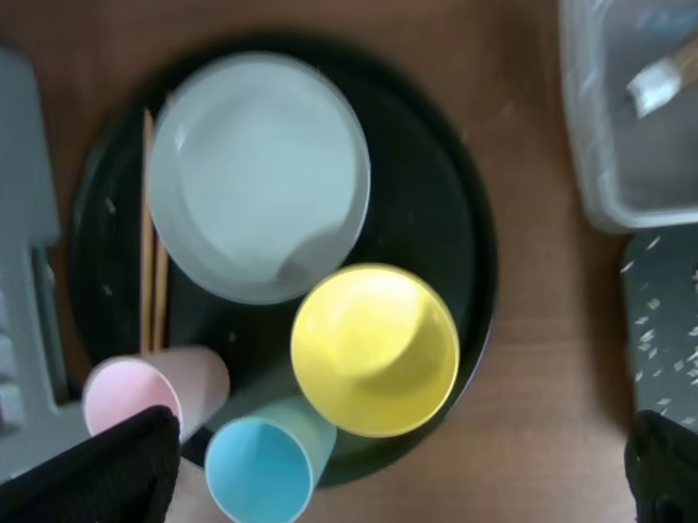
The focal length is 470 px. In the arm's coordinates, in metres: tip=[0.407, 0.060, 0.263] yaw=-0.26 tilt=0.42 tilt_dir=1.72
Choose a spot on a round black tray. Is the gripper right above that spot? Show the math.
Round black tray: pixel (428, 231)
Where the gripper would land: (462, 291)
Offset right in the image ≈ -0.028 m
Offset up in the image ≈ 0.045 m
Image right, in the arm's axes = (cos(yaw), sin(yaw)) = (cos(-0.26), sin(-0.26)) = (0.966, -0.257)
Image up, in the arm's axes = (-sin(yaw), cos(yaw)) = (0.257, 0.966)
Move = offset right * image right + offset up * image up = -0.028 * (0.966, -0.257) + 0.045 * (0.257, 0.966) = (-0.015, 0.051) m
Goal = tip + move = (0.407, 0.060) + (-0.015, 0.051) = (0.392, 0.111) m
Length of the move = sqrt((-0.015)^2 + 0.051^2) = 0.053 m
Lined up (within 0.02 m)? 0.053 >= 0.02, so no
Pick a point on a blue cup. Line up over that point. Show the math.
Blue cup: pixel (269, 449)
Where the gripper would land: (462, 291)
Offset right in the image ≈ -0.146 m
Offset up in the image ≈ -0.126 m
Image right, in the arm's axes = (cos(yaw), sin(yaw)) = (cos(-0.26), sin(-0.26)) = (0.966, -0.257)
Image up, in the arm's axes = (-sin(yaw), cos(yaw)) = (0.257, 0.966)
Move = offset right * image right + offset up * image up = -0.146 * (0.966, -0.257) + (-0.126) * (0.257, 0.966) = (-0.173, -0.084) m
Goal = tip + move = (0.407, 0.060) + (-0.173, -0.084) = (0.234, -0.024) m
Length of the move = sqrt((-0.173)^2 + (-0.084)^2) = 0.192 m
Lined up already (within 0.02 m)? 0.192 >= 0.02, so no
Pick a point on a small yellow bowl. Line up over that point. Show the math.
Small yellow bowl: pixel (372, 334)
Where the gripper would land: (462, 291)
Offset right in the image ≈ -0.070 m
Offset up in the image ≈ -0.036 m
Image right, in the arm's axes = (cos(yaw), sin(yaw)) = (cos(-0.26), sin(-0.26)) = (0.966, -0.257)
Image up, in the arm's axes = (-sin(yaw), cos(yaw)) = (0.257, 0.966)
Move = offset right * image right + offset up * image up = -0.070 * (0.966, -0.257) + (-0.036) * (0.257, 0.966) = (-0.077, -0.017) m
Goal = tip + move = (0.407, 0.060) + (-0.077, -0.017) = (0.330, 0.043) m
Length of the move = sqrt((-0.077)^2 + (-0.017)^2) = 0.079 m
Lined up already (within 0.02 m)? 0.079 >= 0.02, so no
